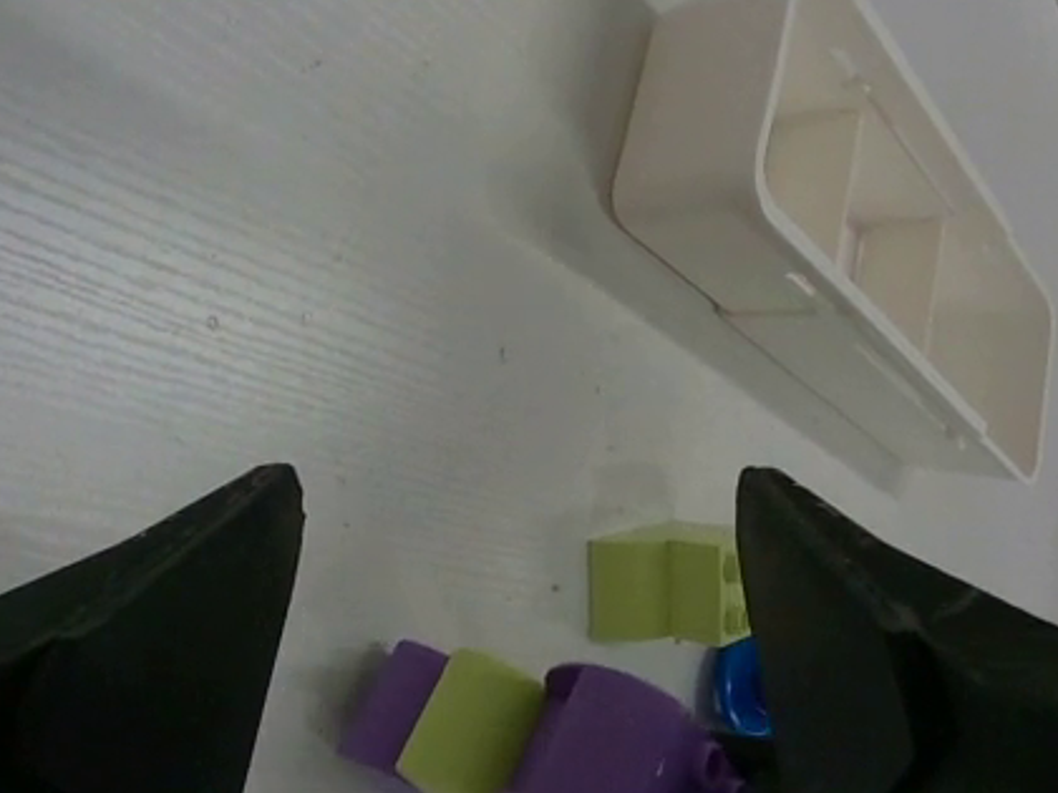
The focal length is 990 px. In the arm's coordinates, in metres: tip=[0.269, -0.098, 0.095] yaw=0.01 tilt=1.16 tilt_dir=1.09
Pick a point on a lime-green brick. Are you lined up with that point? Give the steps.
Lime-green brick: at (477, 723)
Going straight down, the gripper lands at: (214, 471)
Offset right in the image ~ 0.039 m
Offset up in the image ~ -0.055 m
Image right, in the arm's axes = (cos(yaw), sin(yaw)) = (cos(0.01), sin(0.01)) = (1.000, 0.010)
Image up, in the arm's axes = (-sin(yaw), cos(yaw)) = (-0.010, 1.000)
Move = offset right * image right + offset up * image up = 0.039 * (1.000, 0.010) + (-0.055) * (-0.010, 1.000) = (0.040, -0.055) m
New position = tip + move = (0.269, -0.098) + (0.040, -0.055) = (0.309, -0.153) m
Distance to move = sqrt(0.040**2 + (-0.055)**2) = 0.068 m
Lined up (within 0.02 m)? 0.068 >= 0.02, so no
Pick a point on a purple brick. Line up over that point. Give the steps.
Purple brick: at (623, 791)
Going straight down, the gripper lands at: (214, 471)
Offset right in the image ~ 0.047 m
Offset up in the image ~ -0.063 m
Image right, in the arm's axes = (cos(yaw), sin(yaw)) = (cos(0.01), sin(0.01)) = (1.000, 0.010)
Image up, in the arm's axes = (-sin(yaw), cos(yaw)) = (-0.010, 1.000)
Move = offset right * image right + offset up * image up = 0.047 * (1.000, 0.010) + (-0.063) * (-0.010, 1.000) = (0.048, -0.063) m
New position = tip + move = (0.269, -0.098) + (0.048, -0.063) = (0.317, -0.161) m
Distance to move = sqrt(0.048**2 + (-0.063)**2) = 0.079 m
Lined up to begin with (within 0.02 m)? 0.079 >= 0.02, so no
